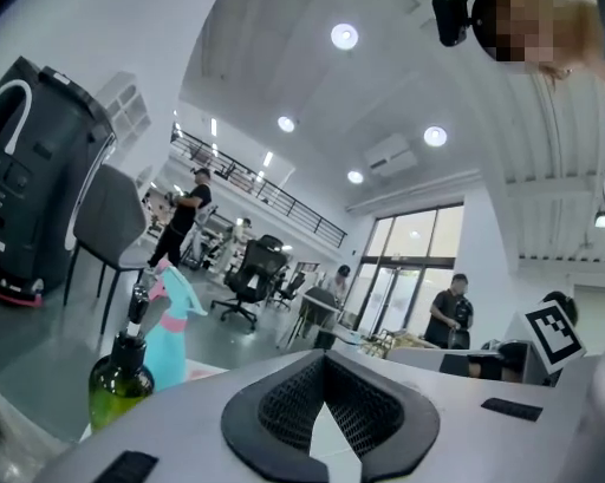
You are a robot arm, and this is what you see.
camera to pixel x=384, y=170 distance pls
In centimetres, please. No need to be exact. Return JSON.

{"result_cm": 502}

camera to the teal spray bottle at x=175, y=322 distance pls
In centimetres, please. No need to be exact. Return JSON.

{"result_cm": 18}

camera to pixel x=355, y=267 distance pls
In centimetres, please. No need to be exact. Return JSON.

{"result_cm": 604}

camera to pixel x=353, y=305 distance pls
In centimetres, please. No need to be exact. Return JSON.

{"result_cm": 535}

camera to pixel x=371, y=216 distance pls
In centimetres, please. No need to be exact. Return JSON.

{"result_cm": 672}

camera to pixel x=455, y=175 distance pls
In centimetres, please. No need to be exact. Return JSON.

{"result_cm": 351}

